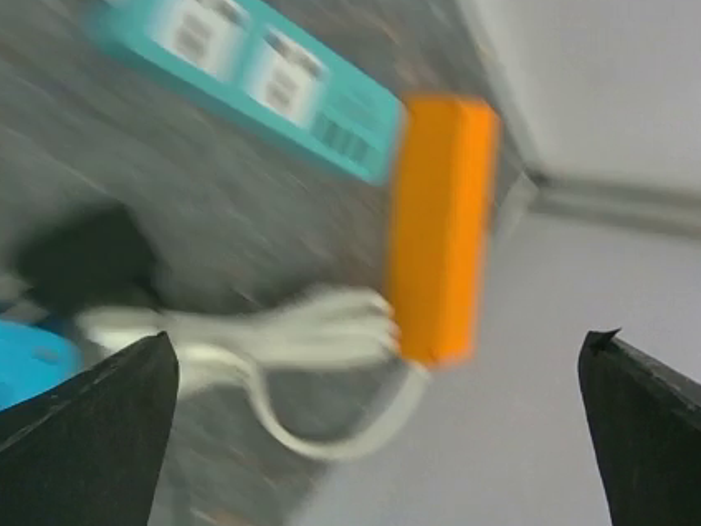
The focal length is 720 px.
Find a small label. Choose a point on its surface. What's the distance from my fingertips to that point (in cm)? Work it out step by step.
Where the fingertips would meet: at (377, 349), depth ≈ 15.0 cm
Small label: at (200, 22), depth ≈ 29.6 cm
Forward = object depth - fingertip depth = 29.6 - 15.0 = 14.6 cm
Right of the fingertips ≈ -7.5 cm
Down from the fingertips ≈ -11.9 cm
Straight-line distance = √(forward² + right² + down²) = √(14.6² + (-7.5)² + (-11.9)²) = 20.3 cm
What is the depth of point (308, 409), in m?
0.425
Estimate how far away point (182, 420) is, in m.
0.363
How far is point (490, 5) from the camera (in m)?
0.469
